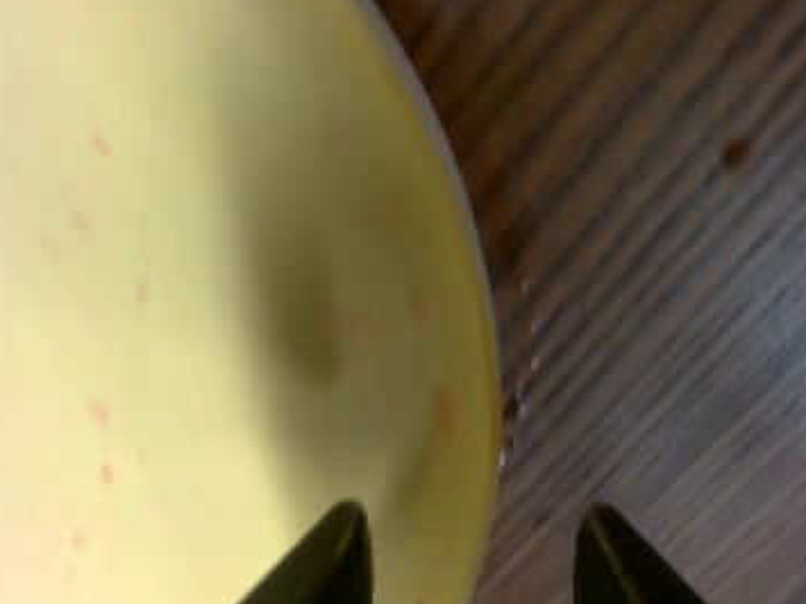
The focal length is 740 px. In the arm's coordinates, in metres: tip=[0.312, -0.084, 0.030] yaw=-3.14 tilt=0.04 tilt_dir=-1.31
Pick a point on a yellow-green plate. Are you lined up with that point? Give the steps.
Yellow-green plate: at (121, 330)
Spot straight below the gripper: (471, 449)
Gap right in the picture ≈ -0.055 m
Gap up in the picture ≈ 0.016 m
Picture right, in the arm's axes = (cos(yaw), sin(yaw)) = (cos(-3.14), sin(-3.14)) = (-1.000, -0.002)
Picture up, in the arm's axes = (-sin(yaw), cos(yaw)) = (0.002, -1.000)
Move = gap right * picture right + gap up * picture up = -0.055 * (-1.000, -0.002) + 0.016 * (0.002, -1.000) = (0.055, -0.016) m
New position = tip + move = (0.312, -0.084) + (0.055, -0.016) = (0.367, -0.100) m
Distance to move = sqrt(0.055^2 + (-0.016)^2) = 0.057 m
Lined up (within 0.02 m)? 0.057 >= 0.02, so no
